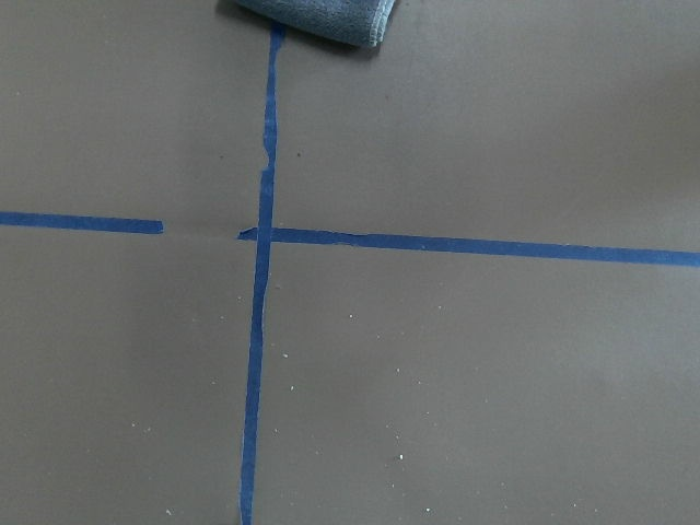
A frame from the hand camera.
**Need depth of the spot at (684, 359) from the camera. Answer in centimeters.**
It's about 35.5 centimeters away.

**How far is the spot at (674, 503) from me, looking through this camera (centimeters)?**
Close to 35.6 centimeters.

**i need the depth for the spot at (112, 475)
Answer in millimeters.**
361 millimeters.

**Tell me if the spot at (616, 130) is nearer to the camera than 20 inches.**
yes

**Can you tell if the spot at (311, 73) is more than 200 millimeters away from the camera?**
yes

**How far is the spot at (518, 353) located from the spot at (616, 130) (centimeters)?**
Looks like 17.1 centimeters.

